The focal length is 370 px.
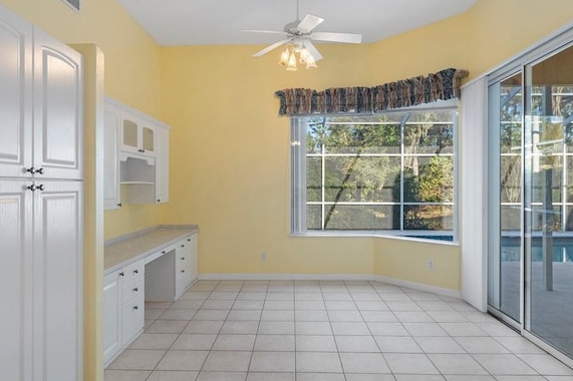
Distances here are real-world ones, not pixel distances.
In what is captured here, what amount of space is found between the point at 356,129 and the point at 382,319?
2.62m

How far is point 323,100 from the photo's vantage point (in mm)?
5012

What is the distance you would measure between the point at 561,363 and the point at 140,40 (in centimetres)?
522

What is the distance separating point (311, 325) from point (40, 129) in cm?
272

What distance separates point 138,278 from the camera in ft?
10.7

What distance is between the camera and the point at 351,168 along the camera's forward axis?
17.3 feet

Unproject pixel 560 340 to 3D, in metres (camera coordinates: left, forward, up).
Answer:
(-2.08, 2.88, -1.14)

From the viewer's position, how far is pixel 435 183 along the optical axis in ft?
16.0

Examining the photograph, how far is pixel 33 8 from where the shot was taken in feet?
8.66

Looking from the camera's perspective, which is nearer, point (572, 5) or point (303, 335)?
point (572, 5)

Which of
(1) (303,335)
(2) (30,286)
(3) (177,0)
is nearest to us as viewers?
(2) (30,286)

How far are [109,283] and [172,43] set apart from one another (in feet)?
11.8

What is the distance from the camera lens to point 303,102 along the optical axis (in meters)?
5.03

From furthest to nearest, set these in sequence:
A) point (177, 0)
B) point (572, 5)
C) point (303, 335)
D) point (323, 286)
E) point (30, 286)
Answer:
point (323, 286), point (177, 0), point (303, 335), point (572, 5), point (30, 286)

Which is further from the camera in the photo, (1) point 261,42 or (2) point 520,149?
(1) point 261,42

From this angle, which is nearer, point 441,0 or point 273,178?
point 441,0

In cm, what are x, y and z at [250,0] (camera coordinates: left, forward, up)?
(38, 389, 199)

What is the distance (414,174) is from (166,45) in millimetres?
3861

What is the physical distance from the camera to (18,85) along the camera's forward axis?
1.66 metres

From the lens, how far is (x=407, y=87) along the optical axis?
4591 mm

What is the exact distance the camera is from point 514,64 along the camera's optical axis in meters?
3.37

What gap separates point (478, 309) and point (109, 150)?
394 centimetres

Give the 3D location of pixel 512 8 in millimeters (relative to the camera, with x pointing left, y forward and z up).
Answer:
(-1986, 3302, 1603)
